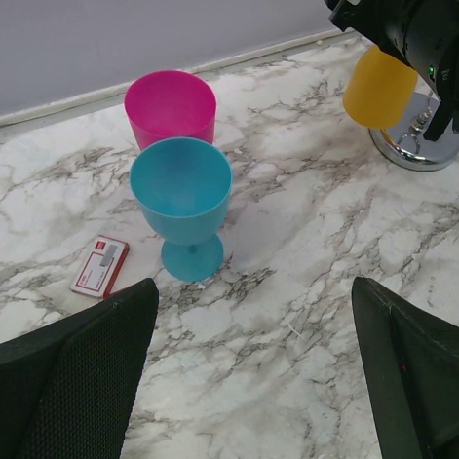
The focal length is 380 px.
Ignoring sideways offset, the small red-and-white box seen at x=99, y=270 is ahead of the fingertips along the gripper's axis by 168 mm.
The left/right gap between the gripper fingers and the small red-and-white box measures 187 mm to the left.
